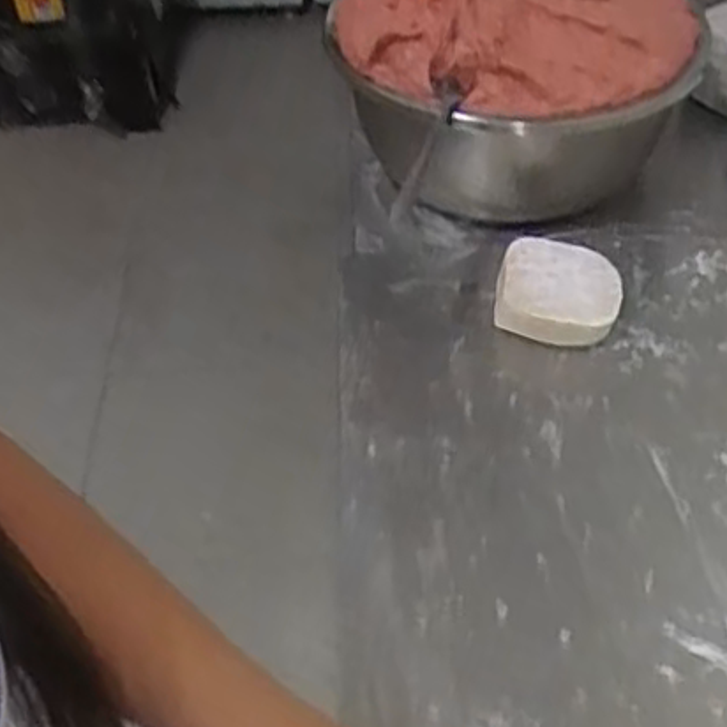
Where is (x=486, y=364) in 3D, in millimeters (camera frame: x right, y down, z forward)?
(87, 1, 769)

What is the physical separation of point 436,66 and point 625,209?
20.0cm

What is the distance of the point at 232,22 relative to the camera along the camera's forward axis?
2.666m

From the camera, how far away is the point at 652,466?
67.7 centimetres

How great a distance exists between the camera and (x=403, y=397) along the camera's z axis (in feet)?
2.445

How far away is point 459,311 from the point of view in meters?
0.800

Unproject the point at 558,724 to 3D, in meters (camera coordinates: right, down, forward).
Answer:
(0.100, 0.185, 0.558)

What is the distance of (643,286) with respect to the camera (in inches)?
30.82

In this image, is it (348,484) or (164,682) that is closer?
(164,682)

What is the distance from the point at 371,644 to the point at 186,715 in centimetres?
16.8

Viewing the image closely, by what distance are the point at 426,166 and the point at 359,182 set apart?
0.359ft

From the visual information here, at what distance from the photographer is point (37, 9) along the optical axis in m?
2.333

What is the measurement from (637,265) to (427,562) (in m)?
0.291

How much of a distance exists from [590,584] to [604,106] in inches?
13.25

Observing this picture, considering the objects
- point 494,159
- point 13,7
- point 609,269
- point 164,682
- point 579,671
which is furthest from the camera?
point 13,7

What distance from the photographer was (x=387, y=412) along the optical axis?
728 millimetres

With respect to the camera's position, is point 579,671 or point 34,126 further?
point 34,126

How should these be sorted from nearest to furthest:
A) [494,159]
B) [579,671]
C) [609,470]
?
[579,671] → [609,470] → [494,159]

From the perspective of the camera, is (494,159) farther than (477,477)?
Yes

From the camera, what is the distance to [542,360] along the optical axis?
0.764 meters

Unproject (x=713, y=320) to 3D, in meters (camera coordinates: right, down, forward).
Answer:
(0.253, -0.031, 0.772)

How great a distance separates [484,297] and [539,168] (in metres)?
0.127

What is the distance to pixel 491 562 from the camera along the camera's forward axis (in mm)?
634
